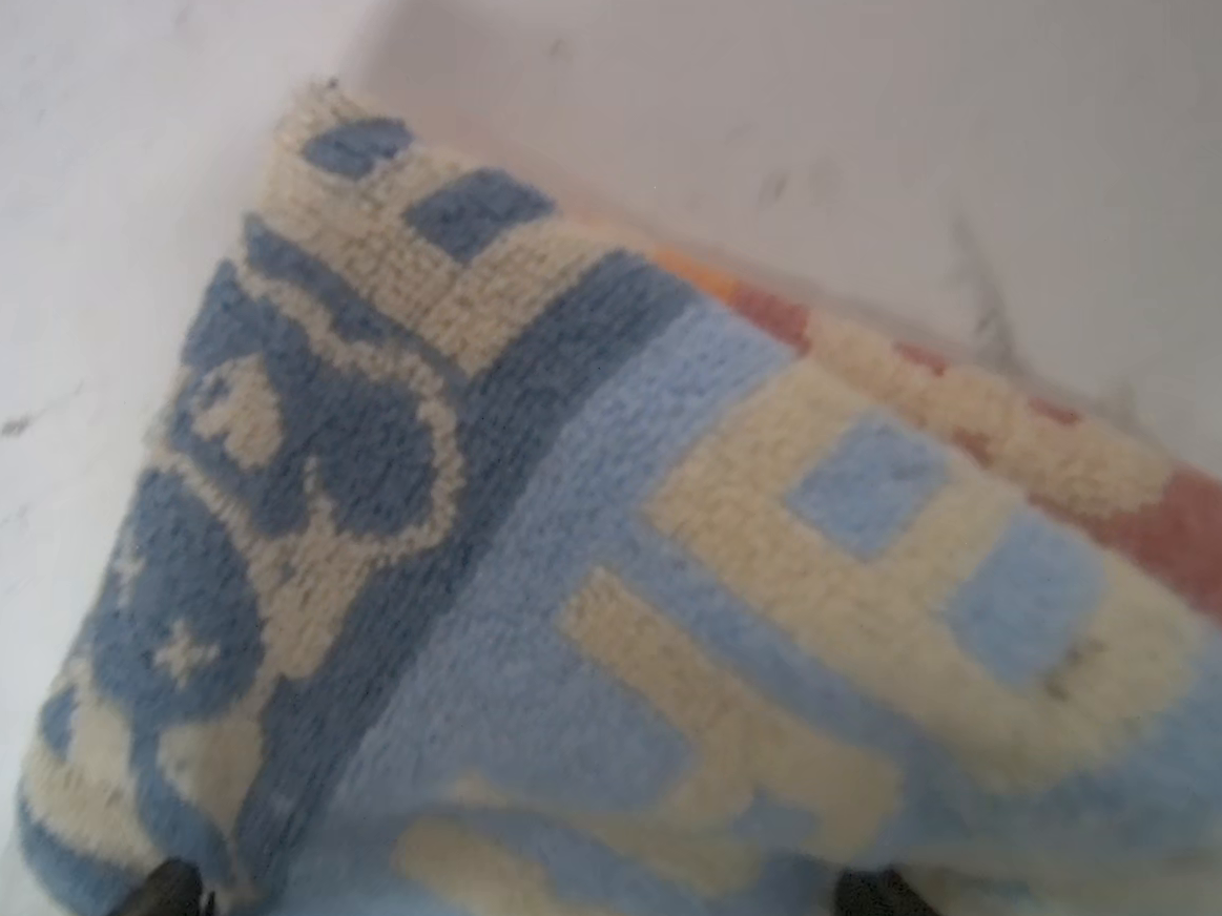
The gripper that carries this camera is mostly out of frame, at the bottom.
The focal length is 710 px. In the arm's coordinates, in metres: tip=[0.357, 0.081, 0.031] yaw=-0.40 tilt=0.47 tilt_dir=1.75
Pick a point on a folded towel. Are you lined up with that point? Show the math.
Folded towel: pixel (605, 546)
Spot straight below the gripper: (521, 896)
Error right in the image ≈ 0.012 m
Error up in the image ≈ 0.046 m
Image right, in the arm's axes = (cos(yaw), sin(yaw)) = (cos(-0.40), sin(-0.40)) = (0.921, -0.389)
Image up, in the arm's axes = (-sin(yaw), cos(yaw)) = (0.389, 0.921)
Move = error right × image right + error up × image up = 0.012 × (0.921, -0.389) + 0.046 × (0.389, 0.921) = (0.029, 0.038) m
Target = tip + move = (0.357, 0.081) + (0.029, 0.038) = (0.386, 0.119) m
Length of the move = √(0.029² + 0.038²) = 0.048 m
Lined up (within 0.02 m)? 0.048 ≥ 0.02, so no
